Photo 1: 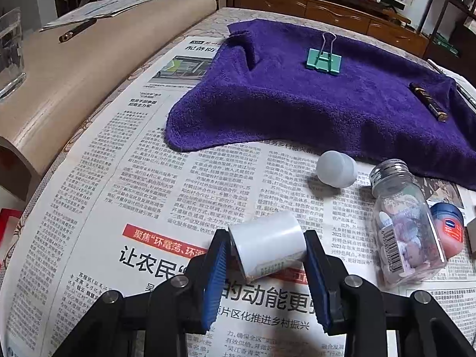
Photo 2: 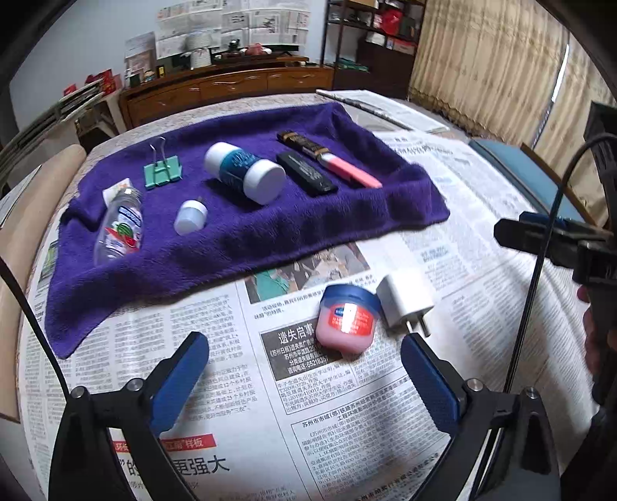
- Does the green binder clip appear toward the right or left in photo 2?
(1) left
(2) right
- (1)
